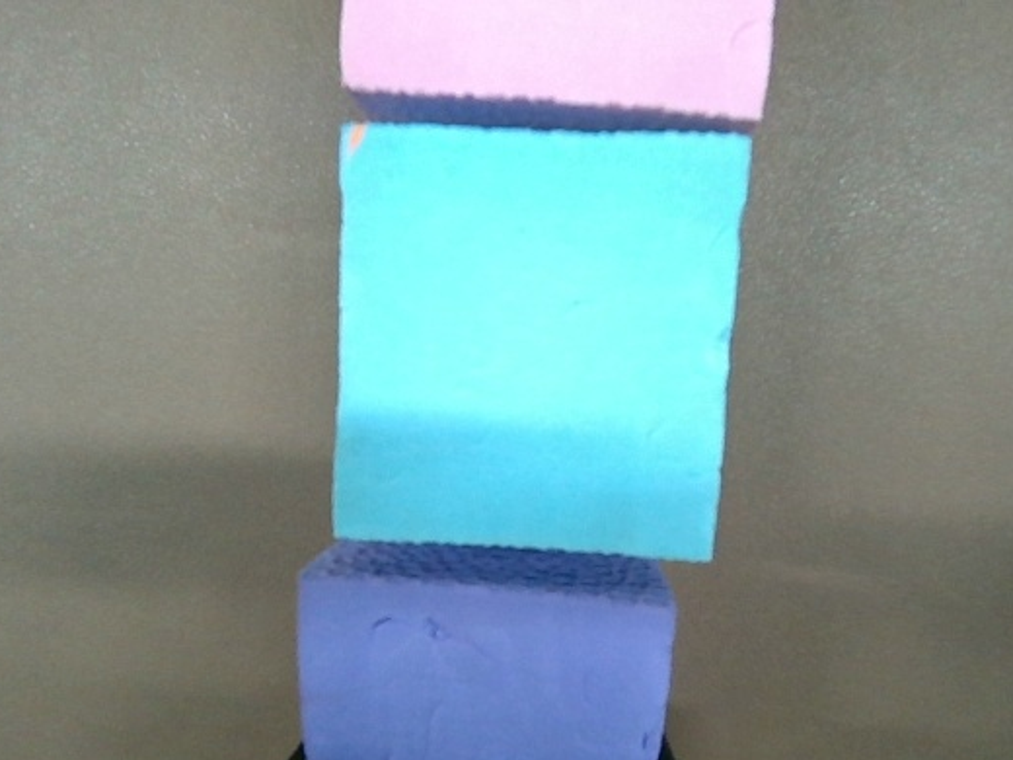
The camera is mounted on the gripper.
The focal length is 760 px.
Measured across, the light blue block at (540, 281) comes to 5.7 cm.
